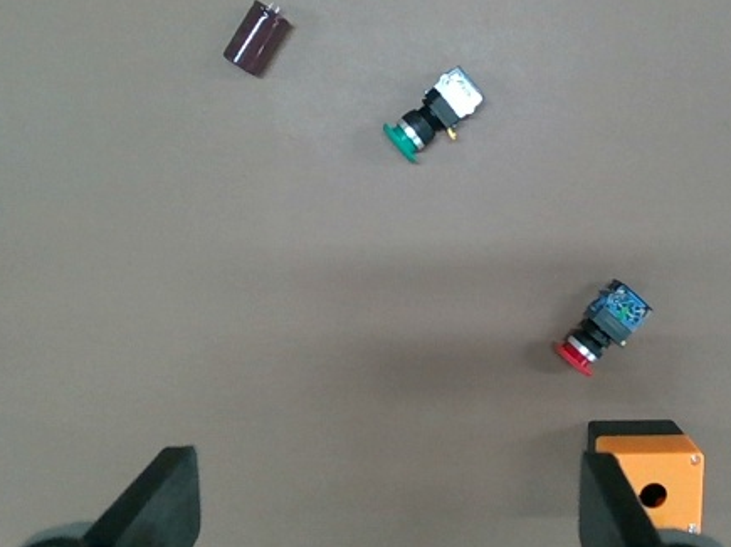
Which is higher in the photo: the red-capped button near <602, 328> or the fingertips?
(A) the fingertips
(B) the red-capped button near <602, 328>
B
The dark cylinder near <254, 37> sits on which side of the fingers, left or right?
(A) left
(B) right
A
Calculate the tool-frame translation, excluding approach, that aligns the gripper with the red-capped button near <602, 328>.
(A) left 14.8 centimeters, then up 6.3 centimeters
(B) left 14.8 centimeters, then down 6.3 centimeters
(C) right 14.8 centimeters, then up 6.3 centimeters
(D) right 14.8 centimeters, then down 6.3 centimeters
D
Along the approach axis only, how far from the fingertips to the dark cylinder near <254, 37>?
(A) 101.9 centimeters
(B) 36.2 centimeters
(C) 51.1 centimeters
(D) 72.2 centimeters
B
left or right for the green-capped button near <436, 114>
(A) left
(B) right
B
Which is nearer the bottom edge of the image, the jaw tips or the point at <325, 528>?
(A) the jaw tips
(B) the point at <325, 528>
B
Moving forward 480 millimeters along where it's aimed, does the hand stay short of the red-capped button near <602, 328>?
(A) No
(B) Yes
A
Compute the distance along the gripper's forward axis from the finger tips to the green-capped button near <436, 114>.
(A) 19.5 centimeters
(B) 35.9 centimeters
B
